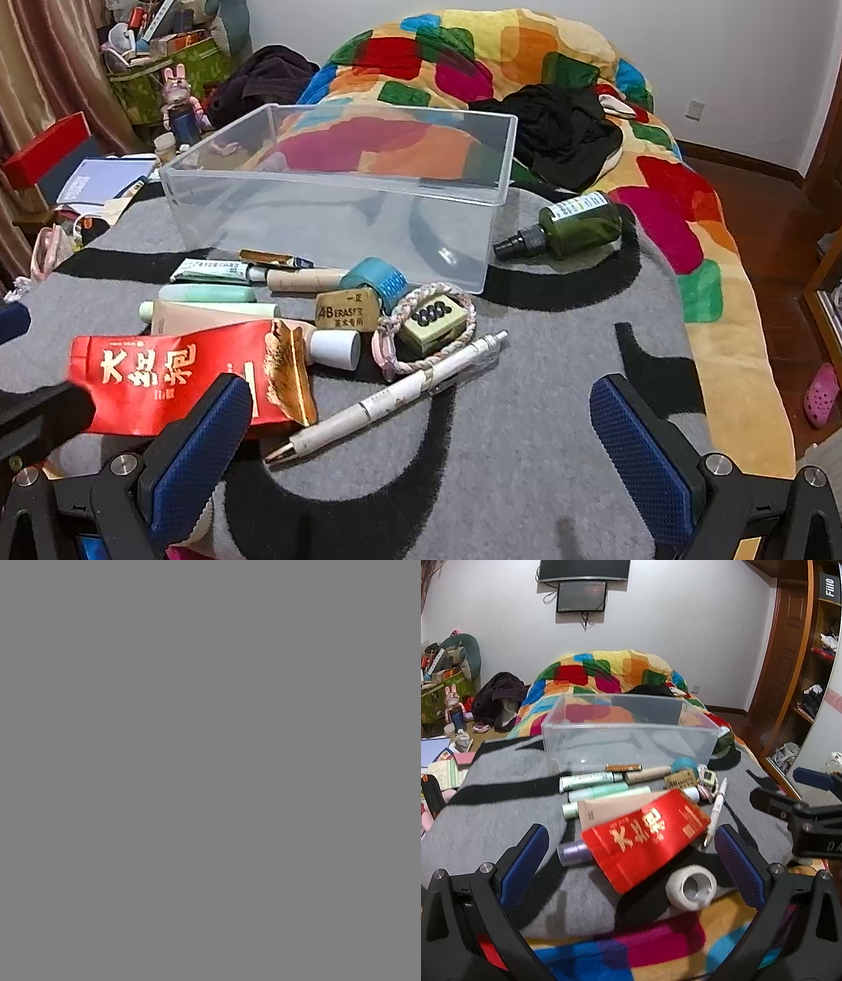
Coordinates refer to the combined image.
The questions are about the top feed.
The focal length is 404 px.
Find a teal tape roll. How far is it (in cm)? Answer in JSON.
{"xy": [374, 277], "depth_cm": 22.1}
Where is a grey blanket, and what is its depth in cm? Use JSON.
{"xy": [523, 472], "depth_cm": 16.6}
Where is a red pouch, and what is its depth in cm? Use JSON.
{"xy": [167, 381], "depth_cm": 16.4}
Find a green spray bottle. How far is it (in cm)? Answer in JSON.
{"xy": [569, 224], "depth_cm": 26.7}
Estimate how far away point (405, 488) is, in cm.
15.9
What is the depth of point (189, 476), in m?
0.068
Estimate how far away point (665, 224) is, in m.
0.502
